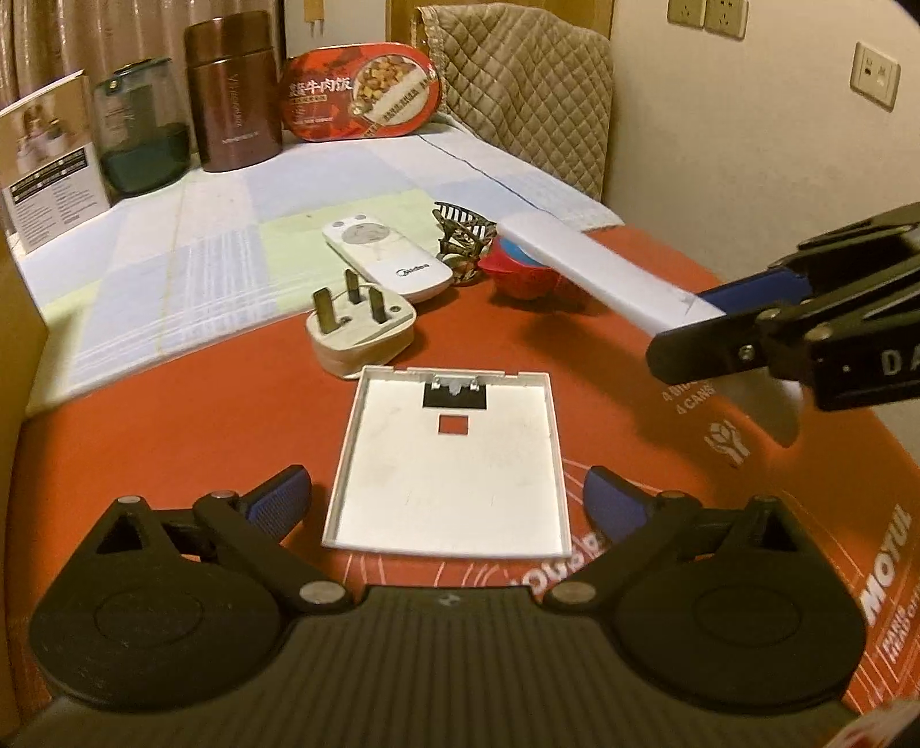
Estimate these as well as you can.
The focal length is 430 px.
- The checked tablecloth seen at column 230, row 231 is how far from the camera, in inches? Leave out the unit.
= 12.3
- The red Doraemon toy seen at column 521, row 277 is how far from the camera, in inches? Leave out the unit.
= 8.9
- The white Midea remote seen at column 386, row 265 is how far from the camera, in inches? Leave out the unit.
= 9.6
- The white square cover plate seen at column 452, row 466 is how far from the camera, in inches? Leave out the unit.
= 6.6
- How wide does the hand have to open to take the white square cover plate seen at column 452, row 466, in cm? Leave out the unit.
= 9.0
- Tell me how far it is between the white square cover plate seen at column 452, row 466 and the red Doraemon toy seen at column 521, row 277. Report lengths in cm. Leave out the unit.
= 11.2
